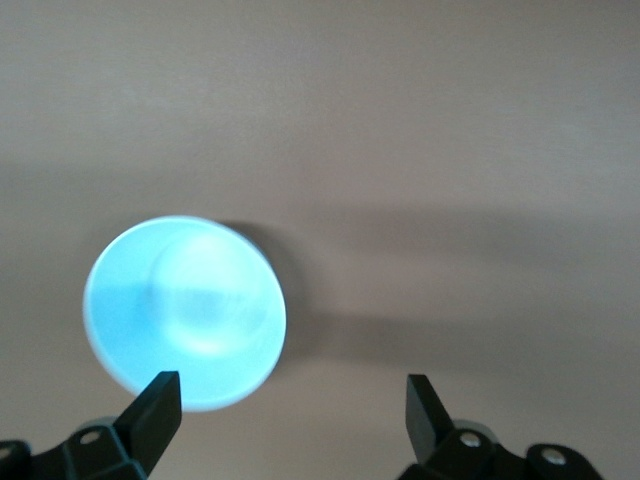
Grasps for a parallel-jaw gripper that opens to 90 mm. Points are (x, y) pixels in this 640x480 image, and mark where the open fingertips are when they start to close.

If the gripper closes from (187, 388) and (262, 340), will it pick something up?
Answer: No

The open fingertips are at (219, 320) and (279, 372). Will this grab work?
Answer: Yes

